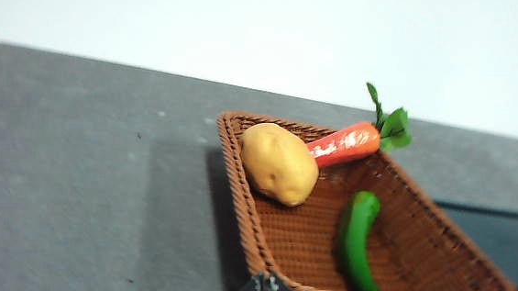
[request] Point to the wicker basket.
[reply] [269, 259]
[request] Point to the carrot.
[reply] [344, 143]
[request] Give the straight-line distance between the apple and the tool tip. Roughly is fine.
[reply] There isn't an apple in this view.
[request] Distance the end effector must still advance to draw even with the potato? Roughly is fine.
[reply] Roughly 25 cm.
